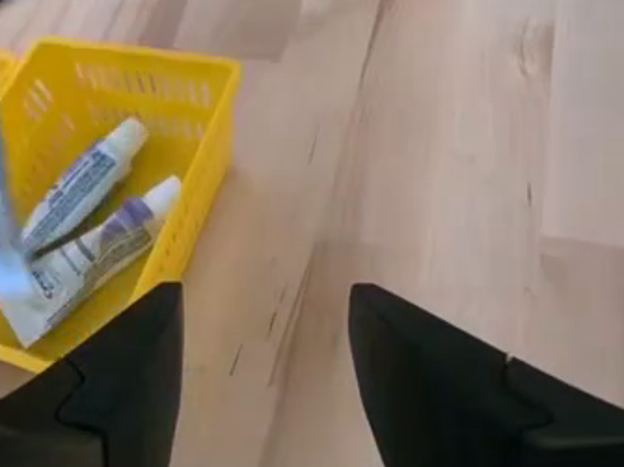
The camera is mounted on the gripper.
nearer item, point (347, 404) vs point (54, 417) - Point (54, 417)
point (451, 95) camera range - 318mm
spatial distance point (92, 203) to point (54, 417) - 235mm
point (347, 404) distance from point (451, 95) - 166mm
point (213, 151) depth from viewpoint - 257mm
